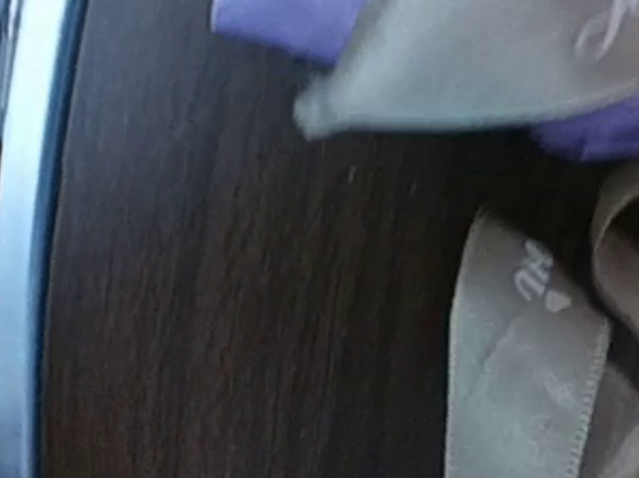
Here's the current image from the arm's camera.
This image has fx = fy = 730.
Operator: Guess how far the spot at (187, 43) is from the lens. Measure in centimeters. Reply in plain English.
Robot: About 13.6 cm.
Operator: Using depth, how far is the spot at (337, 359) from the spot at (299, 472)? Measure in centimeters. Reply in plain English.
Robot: My estimate is 3.1 cm.
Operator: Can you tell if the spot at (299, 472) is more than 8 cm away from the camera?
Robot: Yes
